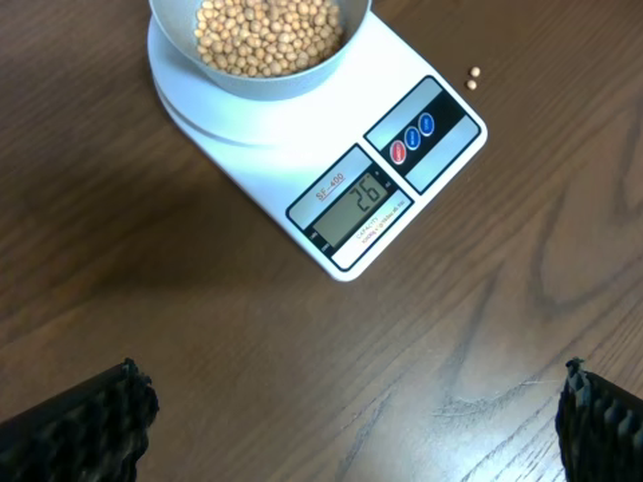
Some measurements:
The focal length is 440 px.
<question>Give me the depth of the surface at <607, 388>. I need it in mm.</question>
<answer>79 mm</answer>
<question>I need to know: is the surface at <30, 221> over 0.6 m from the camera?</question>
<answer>no</answer>
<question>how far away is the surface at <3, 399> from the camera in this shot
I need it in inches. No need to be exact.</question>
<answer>11 in</answer>
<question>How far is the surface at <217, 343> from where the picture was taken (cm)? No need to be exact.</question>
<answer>28 cm</answer>
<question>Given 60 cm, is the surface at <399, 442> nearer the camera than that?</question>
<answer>yes</answer>
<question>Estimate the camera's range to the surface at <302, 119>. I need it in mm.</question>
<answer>274 mm</answer>
